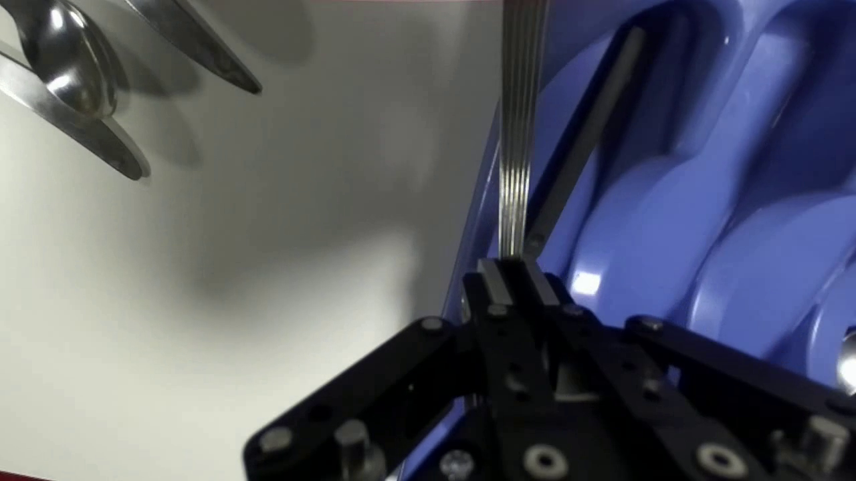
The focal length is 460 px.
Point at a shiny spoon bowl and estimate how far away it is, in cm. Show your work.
Location: (63, 42)
Opposite edges: (31, 69), (102, 34)
Span in pixels = √((102 − 31)² + (69 − 34)²) = 79 px
True span ≈ 3.5 cm
Distance = focal length × true span ÷ span in pixels = 460 × 3.5 ÷ 79 = 20.4 cm
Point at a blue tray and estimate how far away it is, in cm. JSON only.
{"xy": [703, 239], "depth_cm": 24.0}
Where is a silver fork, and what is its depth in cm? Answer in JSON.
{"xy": [512, 216], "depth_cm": 16.3}
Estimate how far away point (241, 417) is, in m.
0.335
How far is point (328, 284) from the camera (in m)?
0.273
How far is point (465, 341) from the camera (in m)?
0.122
